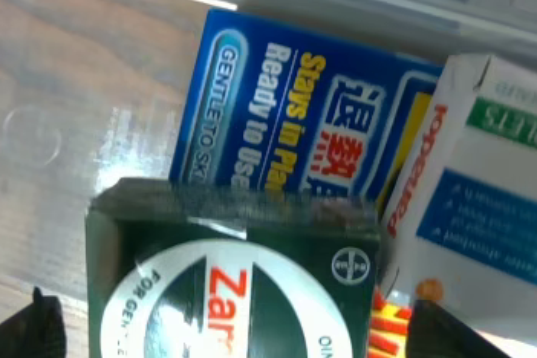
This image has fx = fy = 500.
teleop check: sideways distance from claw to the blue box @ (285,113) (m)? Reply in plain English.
Approximately 0.012 m to the right.

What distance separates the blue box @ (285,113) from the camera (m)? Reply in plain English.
0.117 m or so.

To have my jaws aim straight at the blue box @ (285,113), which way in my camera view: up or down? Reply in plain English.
Up.

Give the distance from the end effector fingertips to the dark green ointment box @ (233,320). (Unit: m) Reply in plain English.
I estimate 0.008 m.

